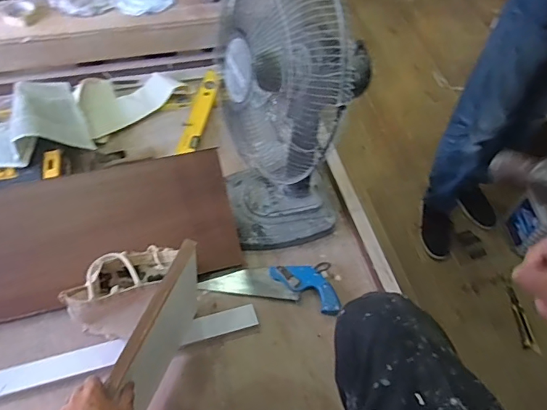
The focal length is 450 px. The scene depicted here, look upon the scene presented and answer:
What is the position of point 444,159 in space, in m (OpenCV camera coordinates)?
(0.538, -0.140, 1.451)

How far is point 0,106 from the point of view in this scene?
54.19 inches

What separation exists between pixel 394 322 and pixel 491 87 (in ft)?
2.97

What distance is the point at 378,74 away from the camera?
2.18m

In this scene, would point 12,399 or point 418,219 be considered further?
point 418,219

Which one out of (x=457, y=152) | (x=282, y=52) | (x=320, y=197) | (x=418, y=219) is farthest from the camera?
(x=418, y=219)

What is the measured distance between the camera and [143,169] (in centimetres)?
107.7

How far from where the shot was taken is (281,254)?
115.4cm

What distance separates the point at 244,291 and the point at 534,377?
944 mm

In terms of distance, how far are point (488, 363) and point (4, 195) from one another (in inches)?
57.41

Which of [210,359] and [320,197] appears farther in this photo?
[320,197]

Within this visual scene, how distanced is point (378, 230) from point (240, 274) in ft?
2.37

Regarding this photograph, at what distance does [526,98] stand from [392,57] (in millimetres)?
983

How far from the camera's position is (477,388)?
1.798ft

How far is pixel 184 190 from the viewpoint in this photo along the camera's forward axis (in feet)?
3.54

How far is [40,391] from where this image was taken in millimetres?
884

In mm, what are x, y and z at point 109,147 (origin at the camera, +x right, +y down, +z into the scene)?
(-468, -162, 1313)

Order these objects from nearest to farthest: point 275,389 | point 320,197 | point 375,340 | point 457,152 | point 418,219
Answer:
point 375,340 → point 275,389 → point 320,197 → point 457,152 → point 418,219

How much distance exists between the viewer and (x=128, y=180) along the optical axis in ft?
3.52

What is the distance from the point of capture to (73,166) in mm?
1235

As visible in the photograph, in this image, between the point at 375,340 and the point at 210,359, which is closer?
the point at 375,340

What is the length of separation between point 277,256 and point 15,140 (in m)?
0.68

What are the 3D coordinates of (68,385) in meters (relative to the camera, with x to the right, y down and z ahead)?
(-0.416, 0.366, 0.895)
